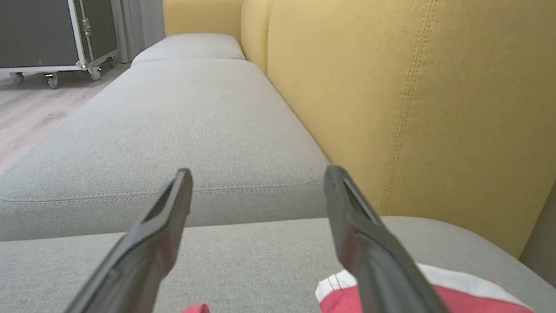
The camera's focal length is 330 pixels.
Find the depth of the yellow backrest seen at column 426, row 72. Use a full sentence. The camera is separated from the yellow backrest seen at column 426, row 72 by 41.4 centimeters.
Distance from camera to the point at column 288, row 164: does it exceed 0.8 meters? no
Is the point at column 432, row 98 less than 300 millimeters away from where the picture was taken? no
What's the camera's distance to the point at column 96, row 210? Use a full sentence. In this image, the depth of the point at column 96, row 210 is roughly 43.9 centimeters.
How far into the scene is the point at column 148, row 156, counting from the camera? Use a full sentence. The point at column 148, row 156 has a depth from the camera of 50.6 centimeters.
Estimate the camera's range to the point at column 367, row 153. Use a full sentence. The point at column 367, row 153 lies at roughly 50.6 centimeters from the camera.
